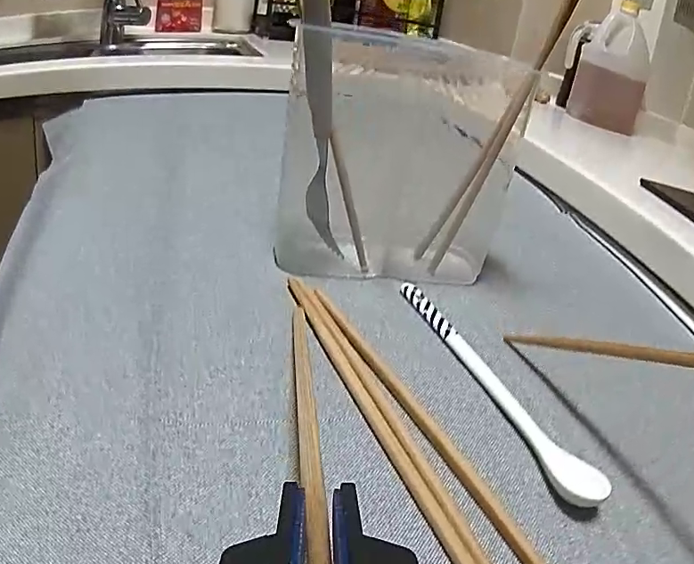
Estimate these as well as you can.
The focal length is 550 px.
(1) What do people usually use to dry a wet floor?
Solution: A mop
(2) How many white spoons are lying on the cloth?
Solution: Just one
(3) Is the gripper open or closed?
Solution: The gripper is mostly closed, with only a narrow gap between its fingers.
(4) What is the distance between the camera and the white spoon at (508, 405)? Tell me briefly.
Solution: 25.8 centimeters.
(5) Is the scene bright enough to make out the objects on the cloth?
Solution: Yes, the scene is well lit and the objects on the cloth are easy to see.
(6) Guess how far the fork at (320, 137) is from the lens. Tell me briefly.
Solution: The camera is 30.8 centimeters from the fork at (320, 137).
